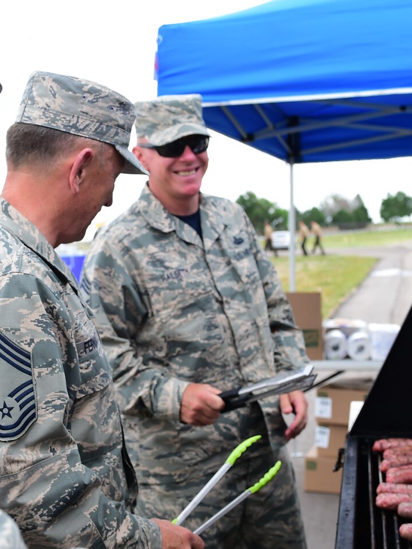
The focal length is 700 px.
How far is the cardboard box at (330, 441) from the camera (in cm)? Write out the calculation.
Opposite edges: (331, 425), (331, 457)
Physical span ≈ 27.9 cm
Span in the image = 457 − 425 = 32 px
Depth = focal length × physical span ÷ span in the image = 700 × 27.9 ÷ 32 = 610.3 cm
